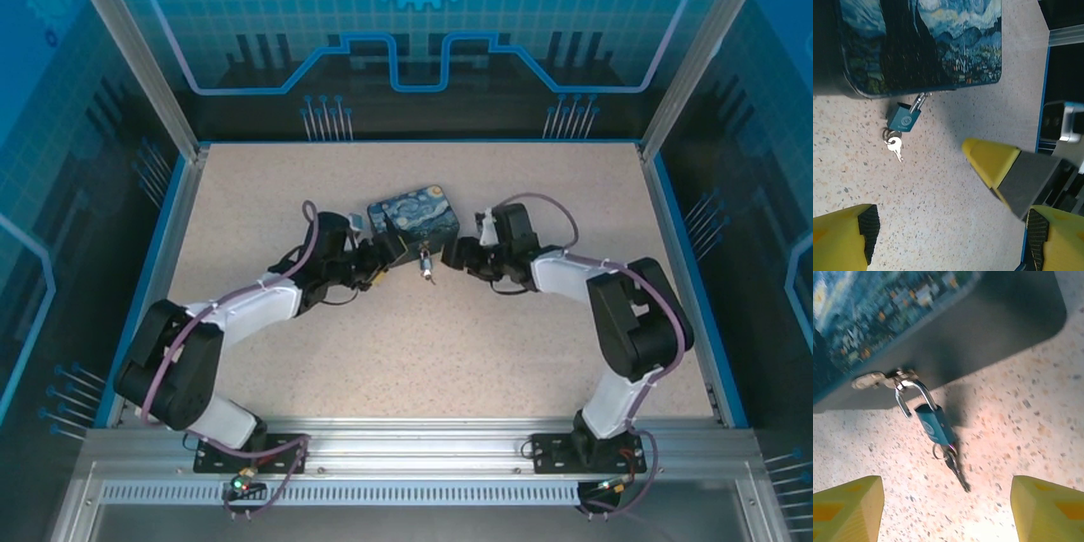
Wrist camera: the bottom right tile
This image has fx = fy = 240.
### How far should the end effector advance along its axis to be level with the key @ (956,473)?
5.4 centimetres

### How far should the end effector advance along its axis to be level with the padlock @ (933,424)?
5.8 centimetres

